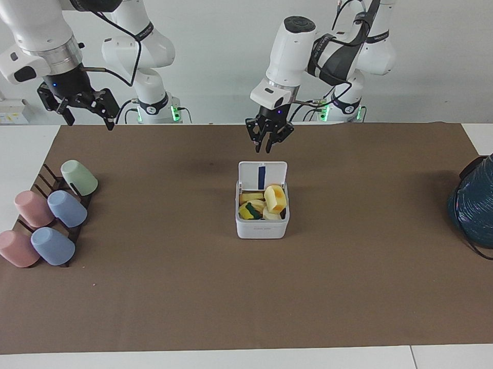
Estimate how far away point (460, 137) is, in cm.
122.7
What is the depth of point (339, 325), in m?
0.816
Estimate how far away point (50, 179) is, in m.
1.050
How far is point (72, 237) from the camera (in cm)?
92.6
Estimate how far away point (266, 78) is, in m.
0.739
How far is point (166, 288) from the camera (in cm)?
86.3
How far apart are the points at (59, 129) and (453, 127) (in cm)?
154.0
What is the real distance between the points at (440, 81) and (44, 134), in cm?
208.8
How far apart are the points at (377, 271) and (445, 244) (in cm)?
24.6
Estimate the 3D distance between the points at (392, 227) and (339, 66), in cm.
54.2
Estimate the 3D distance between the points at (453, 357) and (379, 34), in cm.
97.7
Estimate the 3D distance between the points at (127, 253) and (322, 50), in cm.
75.8
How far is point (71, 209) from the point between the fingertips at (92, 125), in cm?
32.3
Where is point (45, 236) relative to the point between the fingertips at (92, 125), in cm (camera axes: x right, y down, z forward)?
-17.0, 26.7, 9.8
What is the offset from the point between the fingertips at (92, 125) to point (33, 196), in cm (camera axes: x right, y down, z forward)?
-25.4, 16.6, 17.4
